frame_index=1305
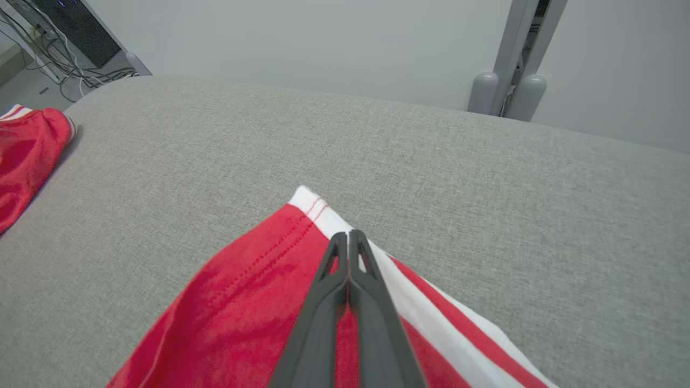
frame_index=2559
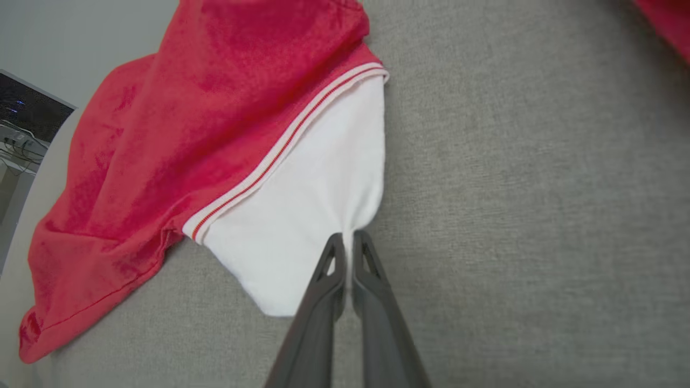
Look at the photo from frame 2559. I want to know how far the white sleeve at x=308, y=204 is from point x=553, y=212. 0.110 meters.
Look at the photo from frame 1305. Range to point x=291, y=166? 0.217 meters.
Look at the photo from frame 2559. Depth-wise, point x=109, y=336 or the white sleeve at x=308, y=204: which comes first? The white sleeve at x=308, y=204.
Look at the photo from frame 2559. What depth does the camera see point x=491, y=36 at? 0.132 meters.
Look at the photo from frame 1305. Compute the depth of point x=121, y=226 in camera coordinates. 0.216 meters.
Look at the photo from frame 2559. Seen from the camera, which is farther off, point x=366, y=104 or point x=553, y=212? Point x=366, y=104.
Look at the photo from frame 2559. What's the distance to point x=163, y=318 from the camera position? 0.186 meters.
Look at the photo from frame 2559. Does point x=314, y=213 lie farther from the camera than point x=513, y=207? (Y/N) Y.
